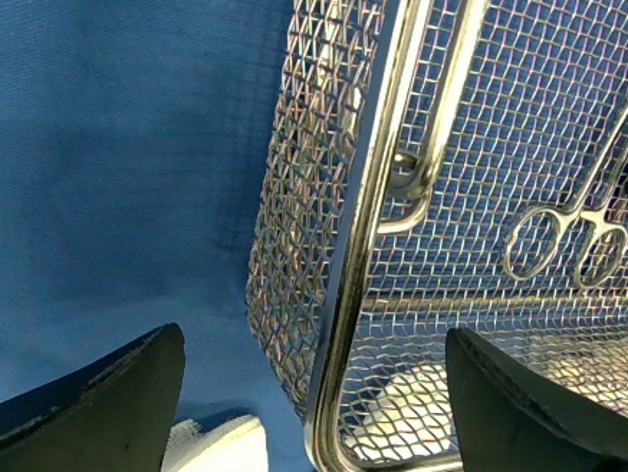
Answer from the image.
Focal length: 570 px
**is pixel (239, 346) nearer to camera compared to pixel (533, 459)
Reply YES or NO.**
NO

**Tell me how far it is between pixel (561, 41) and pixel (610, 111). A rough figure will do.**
About 4 centimeters

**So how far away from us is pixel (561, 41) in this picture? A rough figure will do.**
About 19 centimeters

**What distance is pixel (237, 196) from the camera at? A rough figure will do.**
About 17 centimeters

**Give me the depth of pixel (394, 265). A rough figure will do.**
About 20 centimeters

